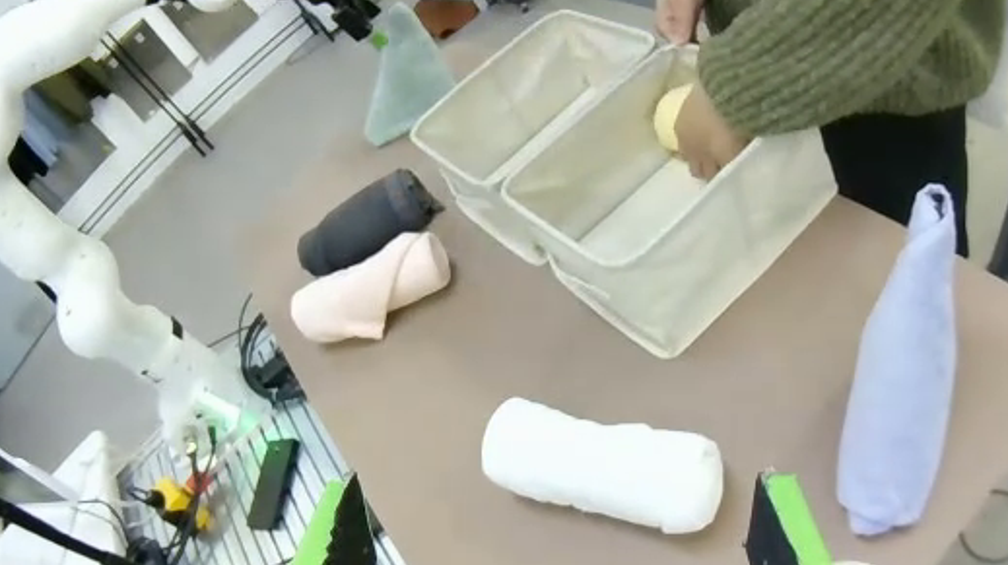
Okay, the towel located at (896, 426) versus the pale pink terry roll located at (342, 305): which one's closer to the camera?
towel
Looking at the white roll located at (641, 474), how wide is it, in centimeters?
7.5
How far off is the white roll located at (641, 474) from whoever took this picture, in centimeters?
55.3
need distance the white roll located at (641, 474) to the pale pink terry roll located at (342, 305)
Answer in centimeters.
47.4
